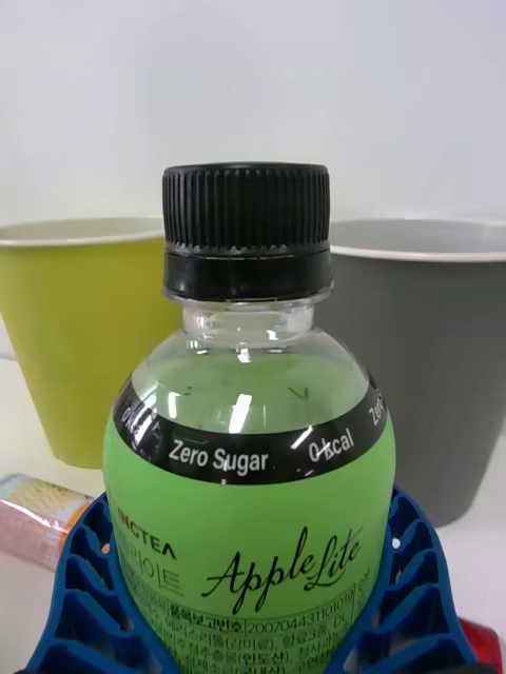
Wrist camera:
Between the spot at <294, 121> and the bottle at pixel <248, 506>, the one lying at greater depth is the spot at <294, 121>.
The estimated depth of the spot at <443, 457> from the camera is 305 mm.
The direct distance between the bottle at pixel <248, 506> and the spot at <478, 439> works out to 291 mm.
